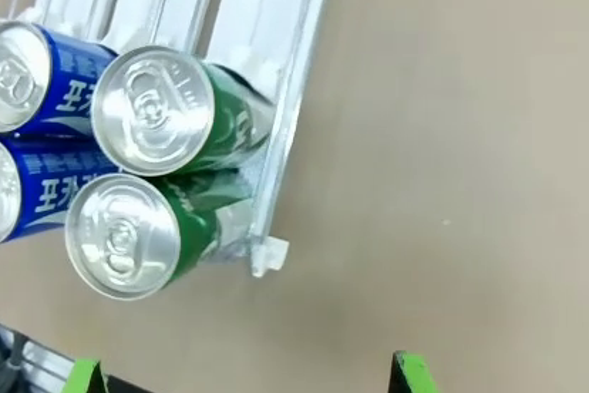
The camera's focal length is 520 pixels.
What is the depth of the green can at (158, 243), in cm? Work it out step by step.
True span ≈ 4.3 cm
Edge pixels: (157, 180), (160, 289)
Apparent span = √((160 − 157)² + (289 − 180)²) = 109 px
Depth = focal length × true span / apparent span = 520 × 4.3 / 109 = 20.5 cm
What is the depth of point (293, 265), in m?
0.332
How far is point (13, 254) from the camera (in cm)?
38.2
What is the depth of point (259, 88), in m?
0.313
